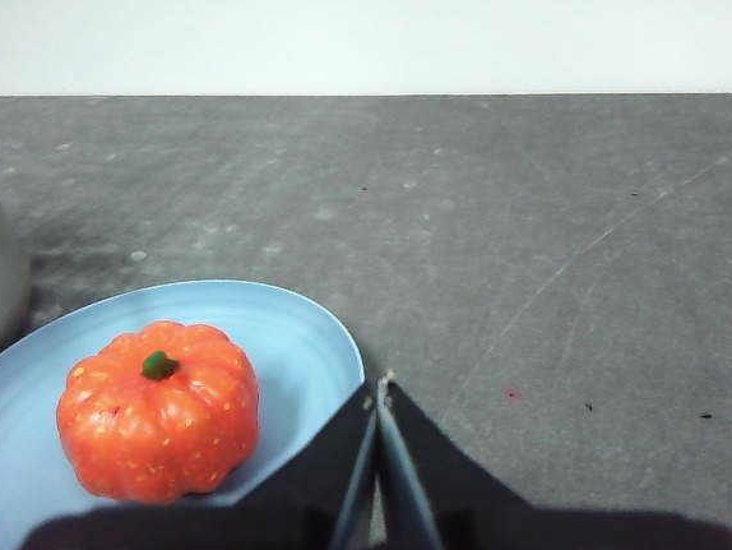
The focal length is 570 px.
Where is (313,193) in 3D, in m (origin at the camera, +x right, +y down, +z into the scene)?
(-0.047, -0.072, 0.510)

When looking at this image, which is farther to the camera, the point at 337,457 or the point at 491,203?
the point at 491,203

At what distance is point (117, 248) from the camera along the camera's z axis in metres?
0.448

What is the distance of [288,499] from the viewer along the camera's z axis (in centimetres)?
7.9

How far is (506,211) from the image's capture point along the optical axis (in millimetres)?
455

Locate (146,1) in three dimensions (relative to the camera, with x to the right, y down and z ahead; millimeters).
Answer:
(-282, -351, 755)

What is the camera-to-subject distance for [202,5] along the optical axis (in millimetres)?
743

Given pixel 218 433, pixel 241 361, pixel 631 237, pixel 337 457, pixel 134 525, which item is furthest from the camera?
pixel 631 237

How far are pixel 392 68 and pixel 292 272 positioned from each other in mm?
432

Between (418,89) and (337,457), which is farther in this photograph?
(418,89)

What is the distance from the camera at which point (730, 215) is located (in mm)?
424

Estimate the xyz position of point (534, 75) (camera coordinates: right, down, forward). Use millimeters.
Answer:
(206, -243, 704)

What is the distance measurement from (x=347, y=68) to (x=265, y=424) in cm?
57.7

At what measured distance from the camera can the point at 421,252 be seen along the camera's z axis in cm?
41.2

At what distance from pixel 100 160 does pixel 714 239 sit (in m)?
0.571

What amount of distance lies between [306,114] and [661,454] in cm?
56.6

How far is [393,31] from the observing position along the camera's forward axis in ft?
2.333

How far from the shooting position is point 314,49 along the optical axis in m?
0.743

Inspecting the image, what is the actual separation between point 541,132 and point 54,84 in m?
0.689

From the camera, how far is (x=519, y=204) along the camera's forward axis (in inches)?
18.21

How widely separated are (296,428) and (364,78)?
57.5 cm

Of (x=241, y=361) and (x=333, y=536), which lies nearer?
(x=333, y=536)

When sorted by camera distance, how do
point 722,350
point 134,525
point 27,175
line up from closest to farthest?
point 134,525 → point 722,350 → point 27,175
